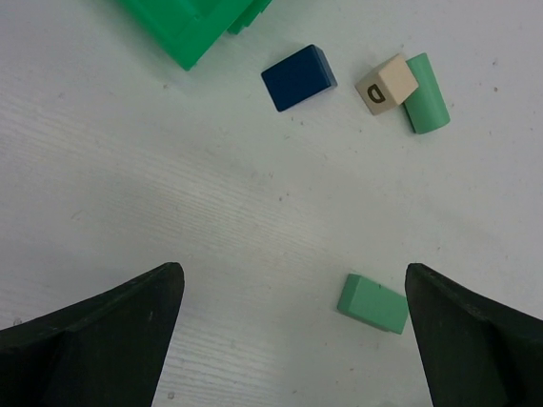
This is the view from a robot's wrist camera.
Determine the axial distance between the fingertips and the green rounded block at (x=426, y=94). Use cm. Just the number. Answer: 19.2
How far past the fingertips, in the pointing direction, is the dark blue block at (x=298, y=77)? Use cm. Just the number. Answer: 16.1
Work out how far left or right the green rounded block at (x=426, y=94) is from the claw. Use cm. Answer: 10.1 right
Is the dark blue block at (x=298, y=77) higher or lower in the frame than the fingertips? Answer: higher
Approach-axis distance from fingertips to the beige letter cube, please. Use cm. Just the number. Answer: 18.1
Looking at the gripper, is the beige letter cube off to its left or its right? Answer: right
